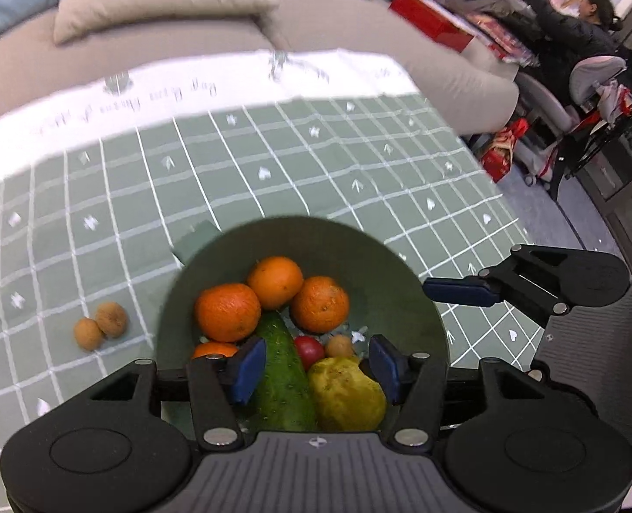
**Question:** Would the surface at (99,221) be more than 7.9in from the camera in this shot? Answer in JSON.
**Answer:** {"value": true}

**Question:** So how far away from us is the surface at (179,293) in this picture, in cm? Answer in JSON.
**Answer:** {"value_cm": 19}

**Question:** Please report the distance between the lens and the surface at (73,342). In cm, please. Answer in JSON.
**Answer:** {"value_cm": 20}

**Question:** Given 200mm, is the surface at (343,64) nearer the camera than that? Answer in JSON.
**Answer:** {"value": false}

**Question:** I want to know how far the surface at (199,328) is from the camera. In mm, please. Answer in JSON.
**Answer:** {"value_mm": 213}

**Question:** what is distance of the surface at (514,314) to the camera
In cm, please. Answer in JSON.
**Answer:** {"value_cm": 35}

